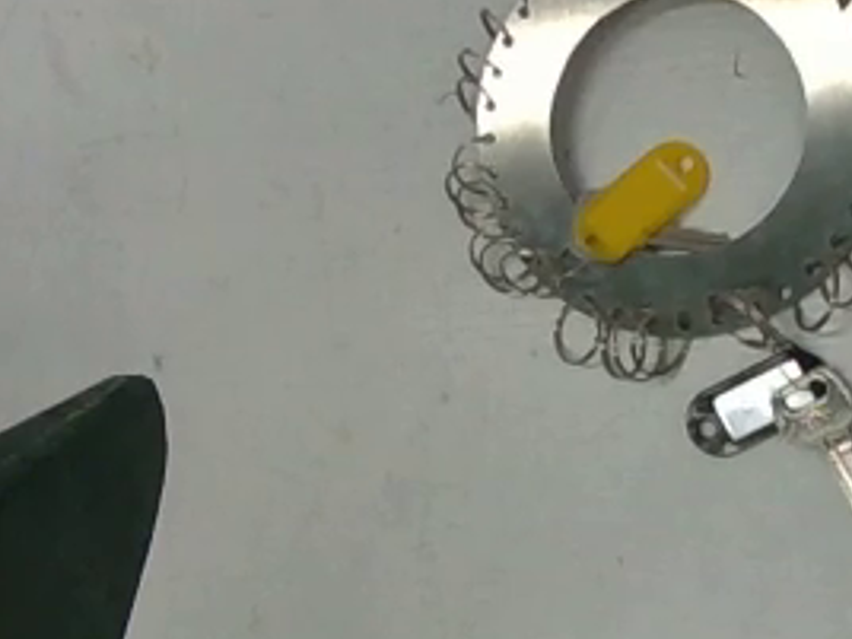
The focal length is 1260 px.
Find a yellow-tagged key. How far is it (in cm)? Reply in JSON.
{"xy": [646, 201], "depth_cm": 40.8}
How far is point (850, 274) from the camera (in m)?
0.39
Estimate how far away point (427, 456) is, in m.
0.44
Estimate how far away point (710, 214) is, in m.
0.41
